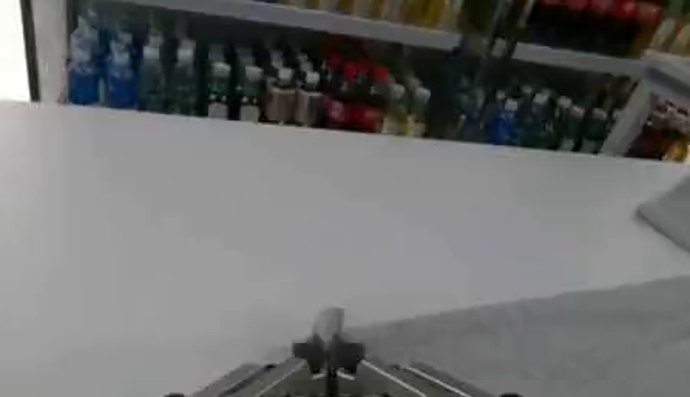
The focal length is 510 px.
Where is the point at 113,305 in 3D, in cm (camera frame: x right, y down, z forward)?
(-10.4, 4.8, 21.7)

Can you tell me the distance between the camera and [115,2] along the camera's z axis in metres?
1.18

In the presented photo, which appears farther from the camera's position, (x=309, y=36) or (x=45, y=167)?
(x=309, y=36)

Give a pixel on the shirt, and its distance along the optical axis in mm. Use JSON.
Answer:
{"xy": [604, 383], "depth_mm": 245}

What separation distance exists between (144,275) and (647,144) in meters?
1.70

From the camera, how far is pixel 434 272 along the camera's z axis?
29.8 centimetres

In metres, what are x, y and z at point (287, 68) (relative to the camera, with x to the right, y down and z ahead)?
(-0.137, -0.302, 1.204)

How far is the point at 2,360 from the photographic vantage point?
0.590ft

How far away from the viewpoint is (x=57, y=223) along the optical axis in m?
0.25

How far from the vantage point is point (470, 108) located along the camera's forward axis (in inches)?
49.46

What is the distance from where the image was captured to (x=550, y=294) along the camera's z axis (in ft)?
1.01

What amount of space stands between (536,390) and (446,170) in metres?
0.22

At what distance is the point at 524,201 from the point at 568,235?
43 millimetres

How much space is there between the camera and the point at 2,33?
148.2 centimetres

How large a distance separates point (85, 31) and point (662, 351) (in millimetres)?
1225

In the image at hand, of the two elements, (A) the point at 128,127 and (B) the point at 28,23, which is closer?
(A) the point at 128,127

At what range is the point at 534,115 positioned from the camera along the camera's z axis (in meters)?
1.41

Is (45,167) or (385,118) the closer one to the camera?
(45,167)
